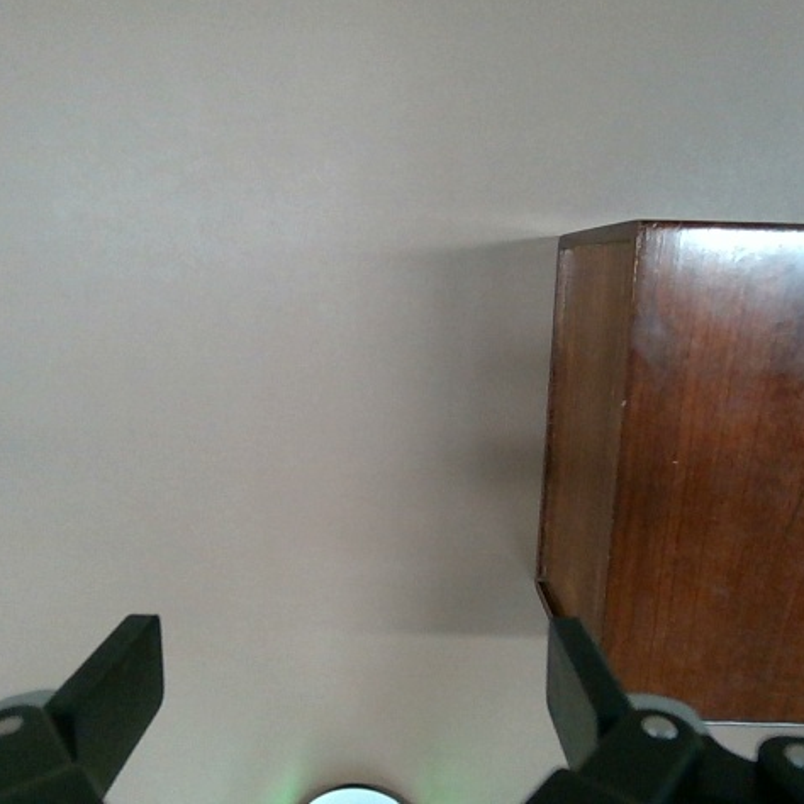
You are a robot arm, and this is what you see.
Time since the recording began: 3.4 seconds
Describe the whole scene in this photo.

A dark reddish-brown wooden box or cabinet with a glossy finish stands out on the right, against a plain pale grey-beige surface. Two black gripper fingers reach in from the lower corners, and a bright white rounded shape with a dark rim shows at the bottom edge between them. Soft shadows fall to the left of the wooden piece, and there is a faint green glow near the bottom.

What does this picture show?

It shows a gripper's two black fingers in front of a plain pale surface, with a glossy brown wooden box-like object on the right.

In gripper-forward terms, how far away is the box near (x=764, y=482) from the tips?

10.4 inches.

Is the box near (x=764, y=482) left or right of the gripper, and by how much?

9.9 inches to the right.

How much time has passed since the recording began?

3.4 seconds have passed since the recording began.

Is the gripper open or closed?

It is open.

